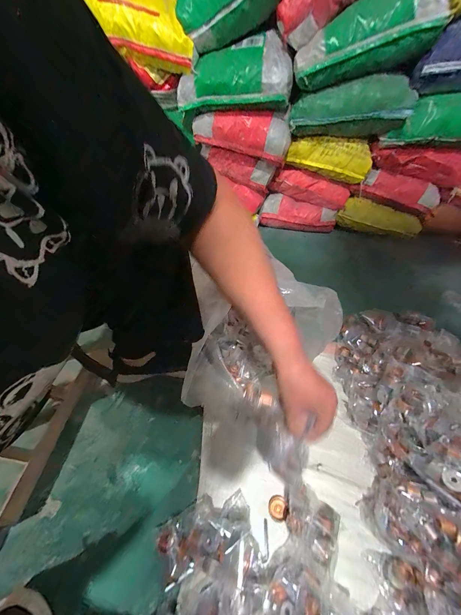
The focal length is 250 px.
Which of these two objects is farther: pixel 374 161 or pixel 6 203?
pixel 374 161

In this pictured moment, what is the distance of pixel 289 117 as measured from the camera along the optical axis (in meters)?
0.790

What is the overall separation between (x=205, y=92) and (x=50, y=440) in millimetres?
1019

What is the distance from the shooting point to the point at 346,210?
1.049m

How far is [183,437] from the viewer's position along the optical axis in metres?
0.557

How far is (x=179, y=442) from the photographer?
21.67 inches

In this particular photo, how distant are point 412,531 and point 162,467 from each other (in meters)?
0.438

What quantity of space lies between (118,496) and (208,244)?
20.28 inches

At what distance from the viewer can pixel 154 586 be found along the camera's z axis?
403mm

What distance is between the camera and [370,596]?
38.6 centimetres

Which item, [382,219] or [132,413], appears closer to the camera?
[132,413]

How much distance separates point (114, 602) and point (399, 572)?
0.447 meters

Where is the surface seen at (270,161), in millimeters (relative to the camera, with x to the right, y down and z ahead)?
(148, -538, 917)

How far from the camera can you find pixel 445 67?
656 millimetres

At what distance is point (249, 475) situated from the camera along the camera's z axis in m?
0.500

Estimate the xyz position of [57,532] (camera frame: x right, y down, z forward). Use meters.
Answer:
(-0.314, 0.407, 0.452)

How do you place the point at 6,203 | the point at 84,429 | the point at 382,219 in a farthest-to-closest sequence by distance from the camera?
the point at 382,219 > the point at 84,429 > the point at 6,203

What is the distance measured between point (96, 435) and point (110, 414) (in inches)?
1.93

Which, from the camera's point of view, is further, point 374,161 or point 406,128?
point 374,161

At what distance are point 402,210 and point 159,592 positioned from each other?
4.449 ft

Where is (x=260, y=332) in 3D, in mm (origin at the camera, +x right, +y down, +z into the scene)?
(38, 31, 312)

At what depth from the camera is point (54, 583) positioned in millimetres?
407

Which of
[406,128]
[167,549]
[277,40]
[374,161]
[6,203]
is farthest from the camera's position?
[374,161]
